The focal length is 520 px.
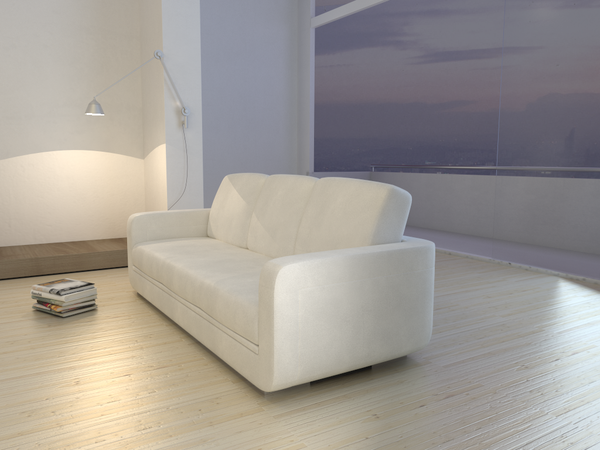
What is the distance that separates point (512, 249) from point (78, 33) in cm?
445

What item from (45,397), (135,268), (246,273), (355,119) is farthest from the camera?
(355,119)

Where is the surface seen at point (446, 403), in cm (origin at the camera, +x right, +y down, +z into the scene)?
(58, 70, 205)

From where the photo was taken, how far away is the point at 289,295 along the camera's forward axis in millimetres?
1965

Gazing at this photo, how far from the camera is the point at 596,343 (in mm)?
2732

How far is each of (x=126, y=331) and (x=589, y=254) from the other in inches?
137

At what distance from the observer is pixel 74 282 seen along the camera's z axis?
335cm

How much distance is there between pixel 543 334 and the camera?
113 inches

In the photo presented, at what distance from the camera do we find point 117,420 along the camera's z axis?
1.90 metres

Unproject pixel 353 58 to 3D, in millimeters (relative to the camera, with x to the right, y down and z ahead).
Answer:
(1066, -3303, 10331)

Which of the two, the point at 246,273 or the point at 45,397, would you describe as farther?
the point at 246,273

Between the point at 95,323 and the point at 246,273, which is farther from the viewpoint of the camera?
the point at 95,323

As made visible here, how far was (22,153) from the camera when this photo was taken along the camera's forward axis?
468cm

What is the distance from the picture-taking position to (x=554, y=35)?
13.9 feet

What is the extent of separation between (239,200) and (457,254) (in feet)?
8.63

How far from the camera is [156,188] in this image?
16.3 ft

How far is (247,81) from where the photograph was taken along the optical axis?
706 centimetres

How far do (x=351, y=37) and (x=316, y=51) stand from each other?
0.75 m

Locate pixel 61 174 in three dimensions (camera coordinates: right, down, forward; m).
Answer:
(-2.23, -0.47, 4.87)

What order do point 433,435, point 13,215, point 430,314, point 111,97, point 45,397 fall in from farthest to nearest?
point 111,97
point 13,215
point 430,314
point 45,397
point 433,435

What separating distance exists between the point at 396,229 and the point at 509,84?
2.89m

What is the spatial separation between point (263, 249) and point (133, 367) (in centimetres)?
104
